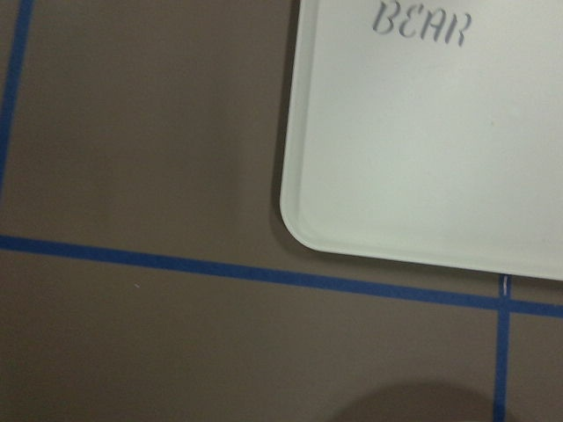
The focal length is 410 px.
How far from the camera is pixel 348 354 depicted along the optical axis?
1.019ft

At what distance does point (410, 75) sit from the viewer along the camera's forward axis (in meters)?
0.34

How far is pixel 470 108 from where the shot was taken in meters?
0.34

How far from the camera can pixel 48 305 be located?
0.979ft

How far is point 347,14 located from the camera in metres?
0.34

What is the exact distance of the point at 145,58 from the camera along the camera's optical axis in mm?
323

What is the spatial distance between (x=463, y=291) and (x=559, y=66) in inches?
8.41

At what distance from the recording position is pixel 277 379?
0.30m

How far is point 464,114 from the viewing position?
1.107 ft

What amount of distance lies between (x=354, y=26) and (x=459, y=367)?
285 mm

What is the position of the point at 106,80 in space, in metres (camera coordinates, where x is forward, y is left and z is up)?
(0.319, 0.137, 0.104)

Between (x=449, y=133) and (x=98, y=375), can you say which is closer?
(x=98, y=375)

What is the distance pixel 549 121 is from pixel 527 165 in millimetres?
45

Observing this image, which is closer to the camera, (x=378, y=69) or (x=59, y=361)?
(x=59, y=361)

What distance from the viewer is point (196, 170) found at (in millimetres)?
317

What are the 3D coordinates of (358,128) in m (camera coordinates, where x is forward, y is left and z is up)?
(0.328, -0.061, 0.068)

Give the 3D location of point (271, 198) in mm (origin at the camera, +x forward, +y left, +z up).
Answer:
(319, 8, 12)

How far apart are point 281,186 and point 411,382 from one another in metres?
0.18

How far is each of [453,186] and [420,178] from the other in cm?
2.8

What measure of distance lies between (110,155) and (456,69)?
0.29m

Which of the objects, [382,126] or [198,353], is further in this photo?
[382,126]
